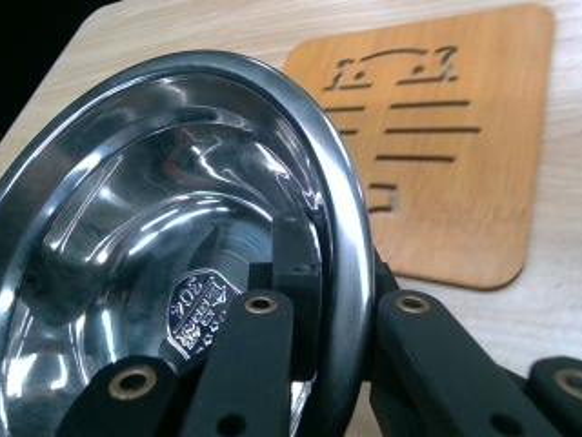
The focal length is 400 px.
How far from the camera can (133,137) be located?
153 mm

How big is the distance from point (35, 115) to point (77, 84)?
0.060 metres

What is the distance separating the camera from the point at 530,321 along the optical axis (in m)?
0.132

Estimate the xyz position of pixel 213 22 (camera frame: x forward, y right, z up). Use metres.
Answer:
(0.322, -0.064, 0.161)

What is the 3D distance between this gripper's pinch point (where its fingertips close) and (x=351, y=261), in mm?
36

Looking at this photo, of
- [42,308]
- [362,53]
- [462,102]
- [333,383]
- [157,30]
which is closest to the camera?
[333,383]

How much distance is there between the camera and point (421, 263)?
15.4 cm

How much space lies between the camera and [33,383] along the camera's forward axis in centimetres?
13.4

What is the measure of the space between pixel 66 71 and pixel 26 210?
1.117ft

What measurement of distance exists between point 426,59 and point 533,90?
2.11 inches

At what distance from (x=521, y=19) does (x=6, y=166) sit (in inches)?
17.01

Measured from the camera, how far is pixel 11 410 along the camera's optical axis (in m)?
0.125

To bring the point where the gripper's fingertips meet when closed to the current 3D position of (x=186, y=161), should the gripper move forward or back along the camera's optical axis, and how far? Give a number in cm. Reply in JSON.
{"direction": "forward", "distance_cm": 4.0}

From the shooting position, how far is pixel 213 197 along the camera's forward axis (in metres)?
0.155

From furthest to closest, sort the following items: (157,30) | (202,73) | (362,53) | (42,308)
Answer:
(157,30), (362,53), (42,308), (202,73)

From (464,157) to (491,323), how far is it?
0.222ft

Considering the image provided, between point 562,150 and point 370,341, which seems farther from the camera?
point 562,150

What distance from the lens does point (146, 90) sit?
0.431 feet

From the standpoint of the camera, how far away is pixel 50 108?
0.395 meters

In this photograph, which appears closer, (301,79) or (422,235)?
(422,235)

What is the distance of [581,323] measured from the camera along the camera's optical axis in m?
0.126

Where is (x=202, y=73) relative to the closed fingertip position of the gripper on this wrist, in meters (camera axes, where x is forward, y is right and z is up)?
(0.002, -0.032, 0.049)

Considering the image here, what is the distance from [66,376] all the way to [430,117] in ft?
0.603

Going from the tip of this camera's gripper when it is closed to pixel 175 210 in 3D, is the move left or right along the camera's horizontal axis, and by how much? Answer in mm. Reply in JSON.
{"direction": "left", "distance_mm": 54}

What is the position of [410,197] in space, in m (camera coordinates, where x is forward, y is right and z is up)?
(0.168, 0.050, 0.009)

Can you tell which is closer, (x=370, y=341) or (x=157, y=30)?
(x=370, y=341)

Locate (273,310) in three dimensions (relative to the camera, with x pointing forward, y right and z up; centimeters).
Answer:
(6.8, -0.3, -1.6)
